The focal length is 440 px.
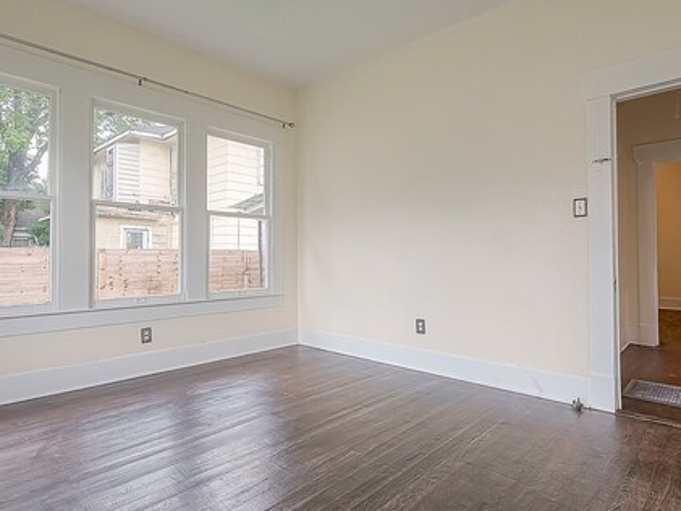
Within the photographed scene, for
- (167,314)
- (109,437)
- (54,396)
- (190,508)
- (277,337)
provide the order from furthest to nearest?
(277,337)
(167,314)
(54,396)
(109,437)
(190,508)

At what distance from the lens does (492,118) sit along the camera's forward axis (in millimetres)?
3528

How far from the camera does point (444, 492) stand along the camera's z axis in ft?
6.44

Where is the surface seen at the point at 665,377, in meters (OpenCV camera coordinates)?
(2.66, 1.00, 3.78)

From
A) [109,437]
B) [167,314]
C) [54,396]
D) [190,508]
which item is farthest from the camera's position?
[167,314]

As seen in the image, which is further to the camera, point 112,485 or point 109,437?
point 109,437

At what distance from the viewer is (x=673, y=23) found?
2.74m

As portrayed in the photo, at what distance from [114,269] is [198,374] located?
1133 mm

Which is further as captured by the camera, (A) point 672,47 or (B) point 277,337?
(B) point 277,337

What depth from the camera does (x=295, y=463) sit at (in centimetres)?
221

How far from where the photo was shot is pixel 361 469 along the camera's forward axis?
2.16m

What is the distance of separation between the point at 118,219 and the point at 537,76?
3477 mm

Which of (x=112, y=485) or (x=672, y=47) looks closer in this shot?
(x=112, y=485)

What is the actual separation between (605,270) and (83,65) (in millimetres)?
4069

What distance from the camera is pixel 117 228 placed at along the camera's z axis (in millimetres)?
3660

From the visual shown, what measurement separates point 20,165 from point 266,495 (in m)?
2.87

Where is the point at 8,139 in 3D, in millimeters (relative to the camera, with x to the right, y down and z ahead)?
(-2364, -825, 3065)

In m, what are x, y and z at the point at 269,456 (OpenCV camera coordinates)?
(-0.37, 1.02, 2.27)

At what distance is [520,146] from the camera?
3384 mm

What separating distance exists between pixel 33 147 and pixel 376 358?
11.0 ft

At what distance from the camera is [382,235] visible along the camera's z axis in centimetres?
429

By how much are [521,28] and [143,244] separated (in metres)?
3.52

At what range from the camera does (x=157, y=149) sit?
3.94 m
